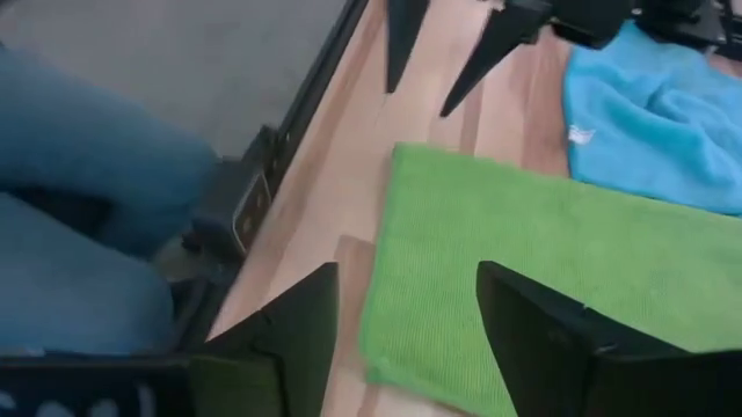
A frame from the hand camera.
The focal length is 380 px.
How far sideways, vertically and forward or back is the cloth @ (653, 104) from the tool tip?
Answer:
right by 27.9 cm, up by 2.2 cm, forward by 30.4 cm
how far the green towel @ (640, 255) from gripper fingers
Answer:
27.8 cm
